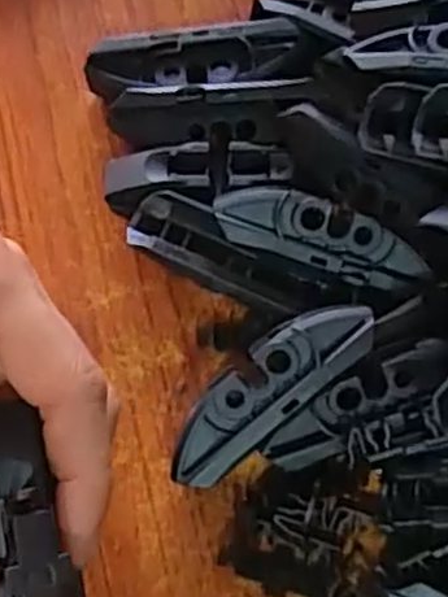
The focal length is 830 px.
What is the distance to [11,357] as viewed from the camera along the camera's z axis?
0.606ft

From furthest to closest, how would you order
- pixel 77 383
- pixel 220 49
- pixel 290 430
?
pixel 220 49 → pixel 290 430 → pixel 77 383

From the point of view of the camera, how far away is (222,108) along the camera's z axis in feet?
0.883

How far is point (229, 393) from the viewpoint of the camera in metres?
0.235

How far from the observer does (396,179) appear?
9.72 inches

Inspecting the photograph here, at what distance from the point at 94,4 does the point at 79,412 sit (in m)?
0.177

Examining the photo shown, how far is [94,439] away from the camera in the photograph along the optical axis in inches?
7.41

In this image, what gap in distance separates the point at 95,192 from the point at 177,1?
3.22 inches

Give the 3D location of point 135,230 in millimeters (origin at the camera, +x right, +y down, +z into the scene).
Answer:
(-28, -21, 263)

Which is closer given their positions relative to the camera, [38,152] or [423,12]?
[423,12]

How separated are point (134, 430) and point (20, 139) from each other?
0.109 metres

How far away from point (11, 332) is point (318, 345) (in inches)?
3.56

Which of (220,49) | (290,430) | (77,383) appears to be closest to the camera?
(77,383)

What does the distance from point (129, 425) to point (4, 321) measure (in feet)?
0.271

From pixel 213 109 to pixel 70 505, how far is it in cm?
14.0

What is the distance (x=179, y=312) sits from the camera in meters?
0.268

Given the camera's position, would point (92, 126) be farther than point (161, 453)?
Yes

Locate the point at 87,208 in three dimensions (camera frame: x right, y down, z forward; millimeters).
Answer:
(-46, -30, 280)

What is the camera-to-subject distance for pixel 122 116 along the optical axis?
270 mm

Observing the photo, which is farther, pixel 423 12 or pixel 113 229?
pixel 113 229

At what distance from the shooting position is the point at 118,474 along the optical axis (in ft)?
0.827

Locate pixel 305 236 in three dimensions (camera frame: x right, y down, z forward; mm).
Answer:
(24, -18, 251)

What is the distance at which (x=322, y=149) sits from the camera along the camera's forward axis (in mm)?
257
